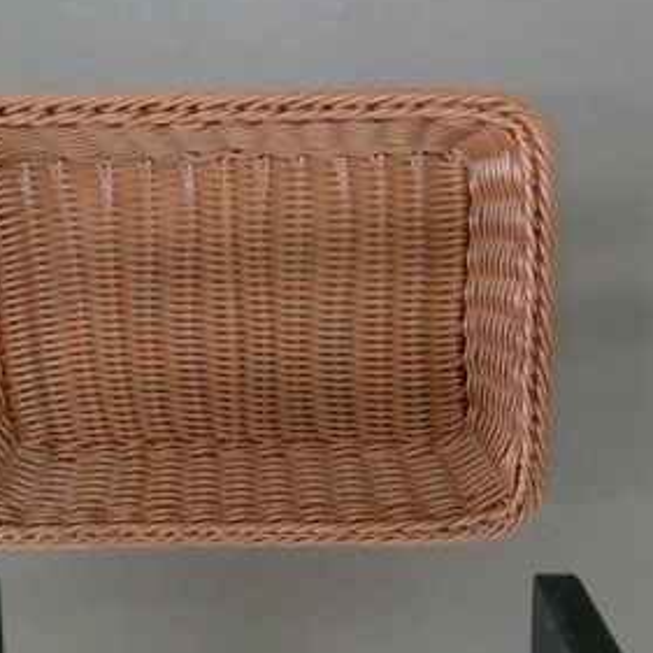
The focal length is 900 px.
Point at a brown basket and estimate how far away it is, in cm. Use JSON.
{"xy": [533, 317], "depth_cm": 46.4}
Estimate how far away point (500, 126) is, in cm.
44.8
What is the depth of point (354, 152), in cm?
49.8
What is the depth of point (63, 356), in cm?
52.7
